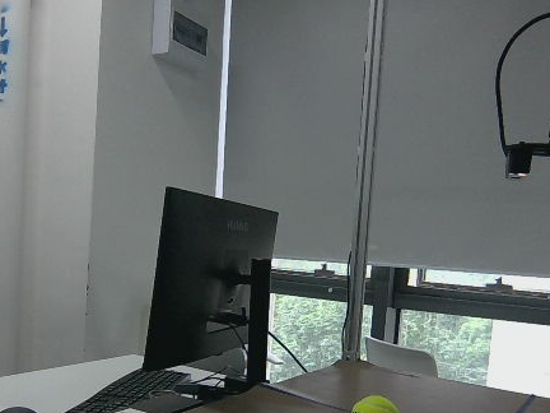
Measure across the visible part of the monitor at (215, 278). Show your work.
Real span: about 31.2 cm
Edge pixels: (206, 357), (226, 200)
Apparent span = sqrt((226 - 206)^2 + (357 - 200)^2) = 158 px
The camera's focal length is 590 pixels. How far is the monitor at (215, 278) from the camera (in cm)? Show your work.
Distance from the camera = focal length * real span / apparent span = 590 * 31.2 / 158 = 116.5 cm
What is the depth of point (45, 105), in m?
2.426
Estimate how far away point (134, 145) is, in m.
2.490
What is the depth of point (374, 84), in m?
1.344
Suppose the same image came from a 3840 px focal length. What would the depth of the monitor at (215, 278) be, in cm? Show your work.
Distance from the camera = focal length * real span / apparent span = 3840 * 31.2 / 158 = 758.3 cm
